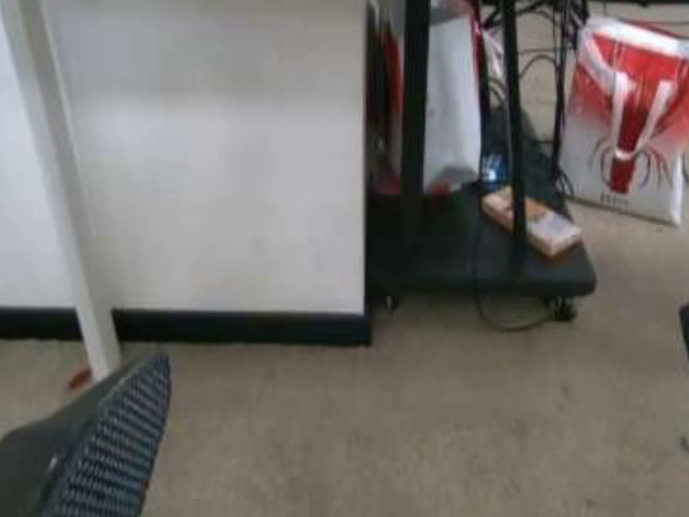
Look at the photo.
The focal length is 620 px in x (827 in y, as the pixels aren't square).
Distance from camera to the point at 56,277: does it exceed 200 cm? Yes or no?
no

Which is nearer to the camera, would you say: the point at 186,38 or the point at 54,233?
the point at 186,38

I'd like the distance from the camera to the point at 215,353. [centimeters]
103.3 cm

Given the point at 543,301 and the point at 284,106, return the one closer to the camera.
the point at 284,106

